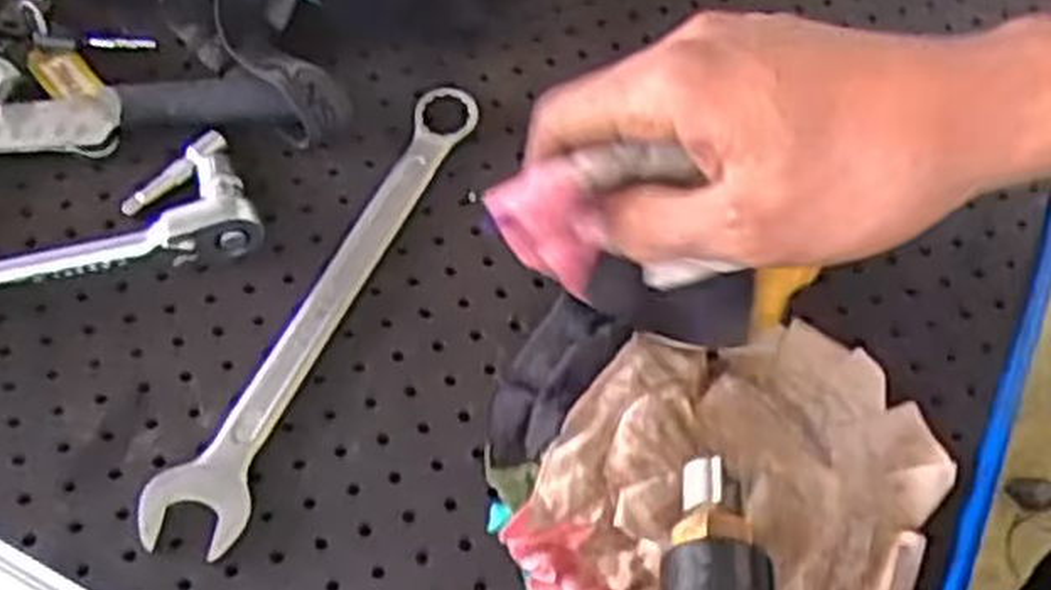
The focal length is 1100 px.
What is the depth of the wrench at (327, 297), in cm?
43.8
